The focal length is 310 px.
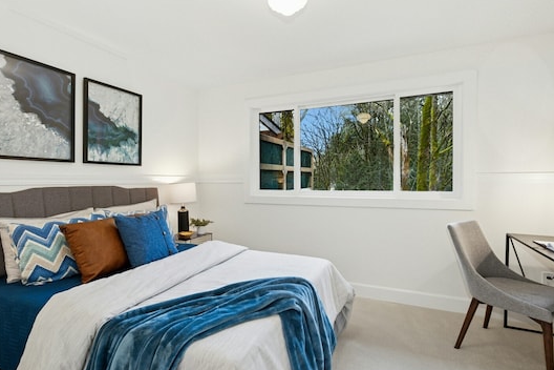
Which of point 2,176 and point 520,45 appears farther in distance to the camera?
point 520,45

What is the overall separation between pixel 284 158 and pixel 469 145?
1921mm

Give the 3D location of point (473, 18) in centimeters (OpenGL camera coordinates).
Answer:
(148, 125, -232)

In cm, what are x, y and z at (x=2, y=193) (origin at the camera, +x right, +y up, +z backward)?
(-186, -6, -211)

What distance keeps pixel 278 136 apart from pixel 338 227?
4.37 ft

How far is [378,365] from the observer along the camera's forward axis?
2039mm

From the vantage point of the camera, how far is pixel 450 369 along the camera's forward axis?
1.99m

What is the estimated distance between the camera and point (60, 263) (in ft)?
6.49

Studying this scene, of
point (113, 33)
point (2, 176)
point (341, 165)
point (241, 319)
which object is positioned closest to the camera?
point (241, 319)

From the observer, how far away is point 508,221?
267 centimetres

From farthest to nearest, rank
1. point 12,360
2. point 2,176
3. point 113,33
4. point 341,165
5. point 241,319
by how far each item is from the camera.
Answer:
point 341,165, point 113,33, point 2,176, point 12,360, point 241,319

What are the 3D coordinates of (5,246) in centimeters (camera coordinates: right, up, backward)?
(-168, -38, -194)

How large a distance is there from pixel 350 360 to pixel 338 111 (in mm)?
2448

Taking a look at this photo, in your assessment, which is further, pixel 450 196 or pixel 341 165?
pixel 341 165

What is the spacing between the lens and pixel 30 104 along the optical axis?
2.28m

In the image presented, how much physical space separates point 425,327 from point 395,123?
190 cm

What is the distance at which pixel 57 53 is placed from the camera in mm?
2476

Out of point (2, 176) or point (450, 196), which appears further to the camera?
point (450, 196)

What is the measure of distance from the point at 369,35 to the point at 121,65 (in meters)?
2.33

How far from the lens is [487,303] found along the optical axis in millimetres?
2028

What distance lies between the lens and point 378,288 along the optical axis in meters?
3.15

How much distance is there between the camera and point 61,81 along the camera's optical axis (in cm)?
249

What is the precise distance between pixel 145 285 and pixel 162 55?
2284mm
